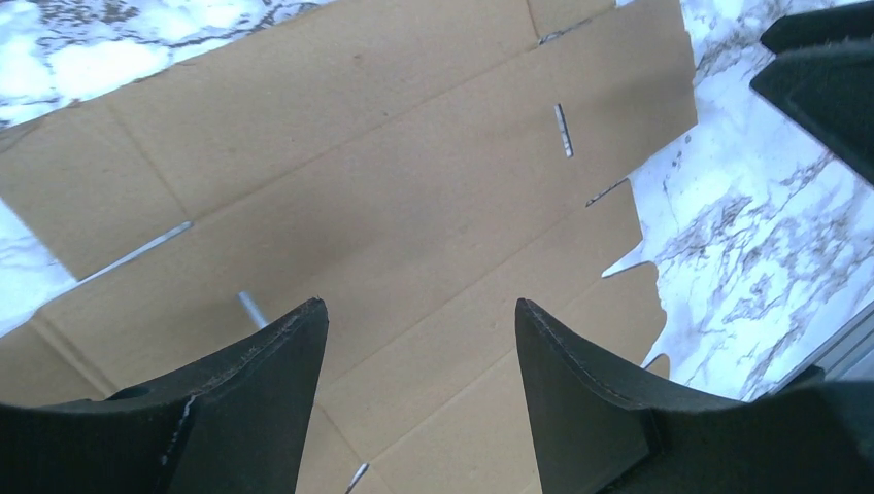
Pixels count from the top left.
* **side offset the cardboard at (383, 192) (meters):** left by 0.017
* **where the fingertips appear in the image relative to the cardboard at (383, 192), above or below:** below
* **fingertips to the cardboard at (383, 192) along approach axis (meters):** 0.065
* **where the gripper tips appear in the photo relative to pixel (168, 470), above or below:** above
